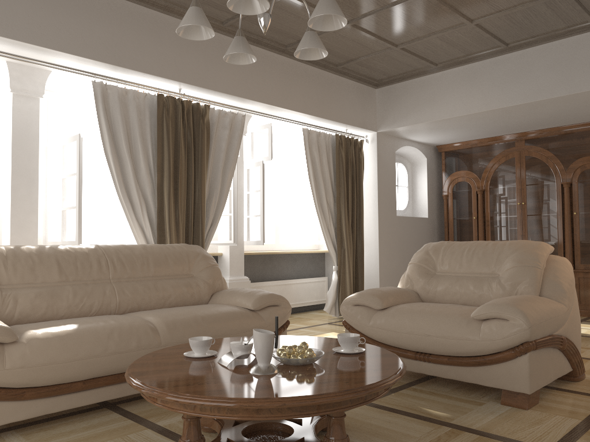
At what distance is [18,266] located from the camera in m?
2.94

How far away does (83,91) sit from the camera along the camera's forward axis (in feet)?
15.3

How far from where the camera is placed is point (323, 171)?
19.8ft

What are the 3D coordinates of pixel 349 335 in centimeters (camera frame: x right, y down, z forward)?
(25, 53, 238)

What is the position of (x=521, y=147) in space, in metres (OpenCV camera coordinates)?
(2.93, -0.95, 6.63)

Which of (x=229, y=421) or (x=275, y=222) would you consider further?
(x=275, y=222)

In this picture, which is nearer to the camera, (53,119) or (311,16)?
(311,16)

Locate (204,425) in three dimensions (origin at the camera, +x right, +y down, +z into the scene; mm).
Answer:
(-423, 952, 2382)

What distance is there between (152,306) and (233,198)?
80.2 inches

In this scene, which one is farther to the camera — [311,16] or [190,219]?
[190,219]

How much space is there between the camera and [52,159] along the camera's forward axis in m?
4.57

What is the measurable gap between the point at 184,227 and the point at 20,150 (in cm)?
142

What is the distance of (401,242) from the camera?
22.3ft

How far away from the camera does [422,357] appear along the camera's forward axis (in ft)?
10.2

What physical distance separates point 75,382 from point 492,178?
5.91 meters

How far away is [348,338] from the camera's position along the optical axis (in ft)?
7.50

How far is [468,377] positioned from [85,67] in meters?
3.57

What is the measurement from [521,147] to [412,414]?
5007 millimetres

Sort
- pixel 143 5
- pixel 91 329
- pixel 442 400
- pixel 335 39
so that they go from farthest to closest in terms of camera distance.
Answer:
pixel 335 39
pixel 143 5
pixel 442 400
pixel 91 329

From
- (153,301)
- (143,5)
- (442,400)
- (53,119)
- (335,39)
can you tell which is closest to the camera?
(442,400)

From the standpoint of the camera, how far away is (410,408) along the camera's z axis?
2.74 m

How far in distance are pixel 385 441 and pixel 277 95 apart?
3.79 m

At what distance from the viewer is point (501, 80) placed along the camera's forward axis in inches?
212
